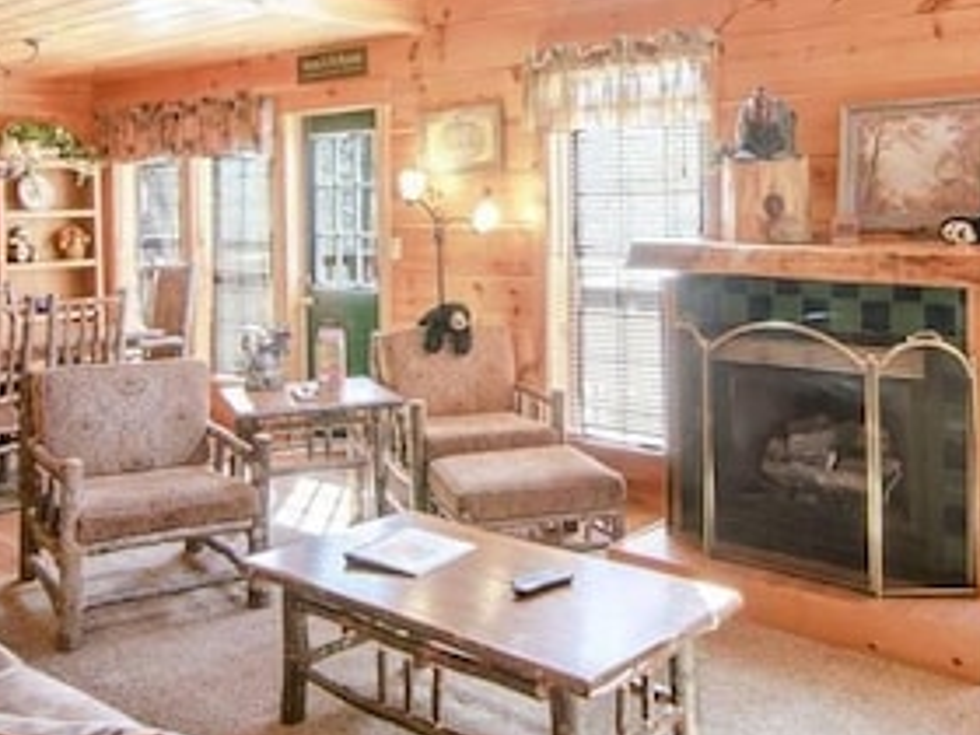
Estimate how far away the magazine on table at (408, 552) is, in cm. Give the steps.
Endpoints: (349, 546), (462, 557)
Physical size ≈ 30.0 cm
Size in the image = √((462 - 349)² + (557 - 546)²) = 114 px
Focal length ≈ 1050 px
Distance from the camera = focal length × physical size / size in the image = 1050 × 30.0 / 114 = 276.3 cm
